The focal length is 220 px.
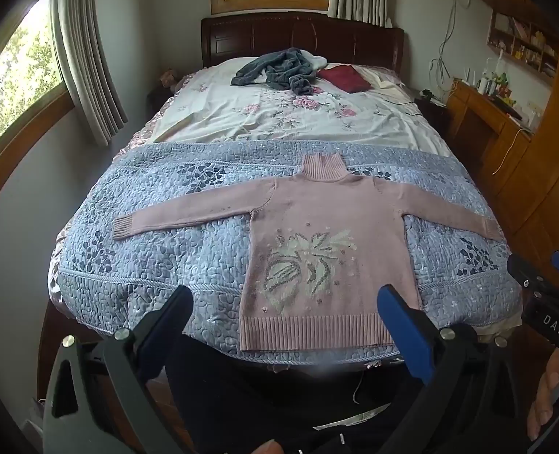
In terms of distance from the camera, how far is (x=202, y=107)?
104.5 centimetres

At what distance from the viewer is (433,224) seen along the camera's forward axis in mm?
588

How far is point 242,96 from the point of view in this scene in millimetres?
1150

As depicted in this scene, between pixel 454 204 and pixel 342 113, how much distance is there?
0.735 metres

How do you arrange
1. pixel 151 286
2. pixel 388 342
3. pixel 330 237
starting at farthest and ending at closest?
pixel 330 237 → pixel 151 286 → pixel 388 342

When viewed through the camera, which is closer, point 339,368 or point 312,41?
point 339,368

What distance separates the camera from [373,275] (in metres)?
0.508

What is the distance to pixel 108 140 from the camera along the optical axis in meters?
1.068

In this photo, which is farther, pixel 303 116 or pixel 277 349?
pixel 303 116

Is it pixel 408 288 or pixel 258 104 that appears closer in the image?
pixel 408 288

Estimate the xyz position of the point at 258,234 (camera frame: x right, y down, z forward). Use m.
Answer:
(-0.055, 0.020, 0.584)

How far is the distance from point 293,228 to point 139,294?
0.451 meters

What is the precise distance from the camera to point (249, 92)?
46.78 inches

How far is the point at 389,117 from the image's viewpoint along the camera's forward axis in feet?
3.340

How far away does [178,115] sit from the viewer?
1.022 metres

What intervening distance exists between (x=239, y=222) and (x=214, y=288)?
8.02 inches

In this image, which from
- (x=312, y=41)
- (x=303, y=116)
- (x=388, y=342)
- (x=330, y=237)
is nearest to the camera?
(x=388, y=342)

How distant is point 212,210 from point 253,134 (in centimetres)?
44.2

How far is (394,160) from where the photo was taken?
78.9 cm

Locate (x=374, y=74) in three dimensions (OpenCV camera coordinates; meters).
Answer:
(0.716, -1.163, 1.307)

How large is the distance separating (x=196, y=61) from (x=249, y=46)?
1.758 feet

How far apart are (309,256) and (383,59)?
6.451ft

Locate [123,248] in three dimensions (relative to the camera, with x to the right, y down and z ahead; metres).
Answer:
(-0.457, 0.064, 0.540)
